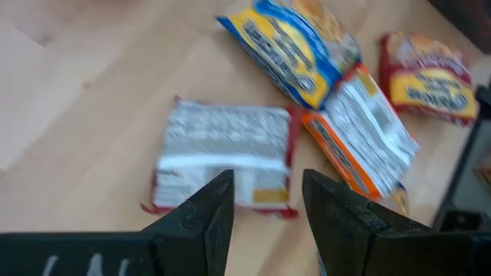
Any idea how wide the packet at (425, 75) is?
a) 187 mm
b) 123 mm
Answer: b
